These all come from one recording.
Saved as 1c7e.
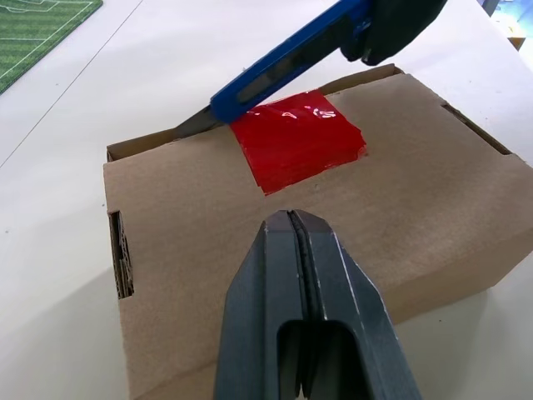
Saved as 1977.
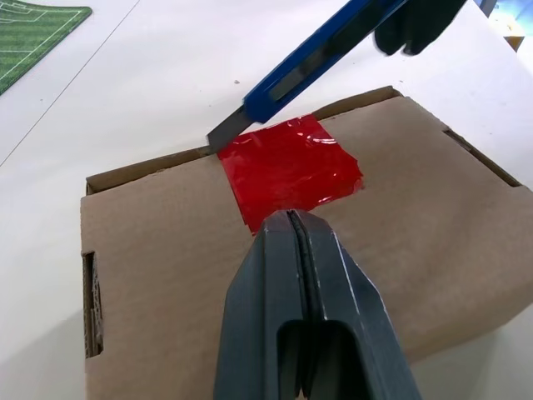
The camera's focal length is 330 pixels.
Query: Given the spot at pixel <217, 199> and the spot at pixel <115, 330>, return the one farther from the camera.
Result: The spot at pixel <217, 199>.
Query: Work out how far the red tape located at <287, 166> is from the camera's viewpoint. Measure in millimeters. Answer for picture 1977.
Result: 128 mm.
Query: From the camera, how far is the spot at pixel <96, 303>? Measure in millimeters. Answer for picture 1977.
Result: 97 mm.
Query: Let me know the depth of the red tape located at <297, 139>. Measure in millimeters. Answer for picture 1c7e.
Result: 125 mm.
